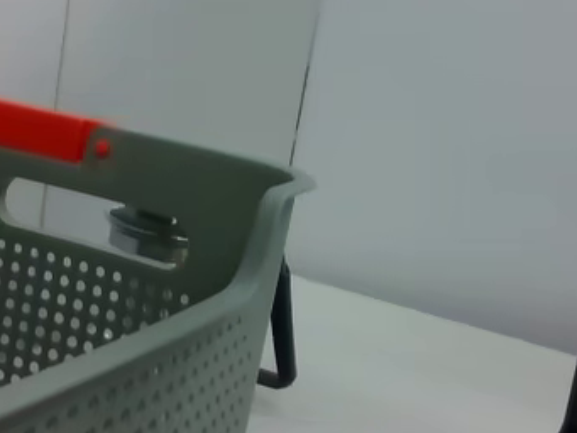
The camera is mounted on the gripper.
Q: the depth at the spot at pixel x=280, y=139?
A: Roughly 1016 millimeters.
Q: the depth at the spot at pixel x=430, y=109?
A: Roughly 992 millimeters.
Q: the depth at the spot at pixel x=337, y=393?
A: Roughly 737 millimeters.
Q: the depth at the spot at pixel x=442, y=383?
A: Roughly 801 millimeters.
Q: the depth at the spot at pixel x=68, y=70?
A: Roughly 689 millimeters.
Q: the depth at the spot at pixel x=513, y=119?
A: Roughly 970 millimeters.
